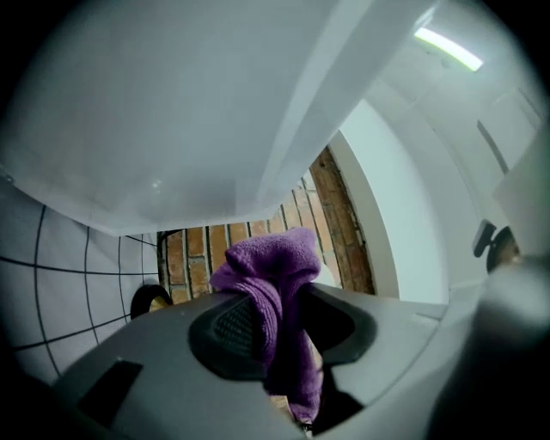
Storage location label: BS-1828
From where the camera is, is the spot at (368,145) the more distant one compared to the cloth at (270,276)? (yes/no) Yes.
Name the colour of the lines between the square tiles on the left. The lines between the tiles are dark, close to black.
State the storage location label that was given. The storage location label is BS-1828.
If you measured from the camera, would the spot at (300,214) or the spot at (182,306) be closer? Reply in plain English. The nearer one is the spot at (182,306).
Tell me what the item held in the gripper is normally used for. It is a cloth, normally used for wiping and cleaning surfaces.
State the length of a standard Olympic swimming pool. 50 metres
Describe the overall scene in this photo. A gripper seen through a wide-angle lens is holding a piece of fabric near a large, smooth, pale surface. Behind it are a brick-patterned surface and an area of white tiles with dark lines between them. A bright light is visible towards the upper right.
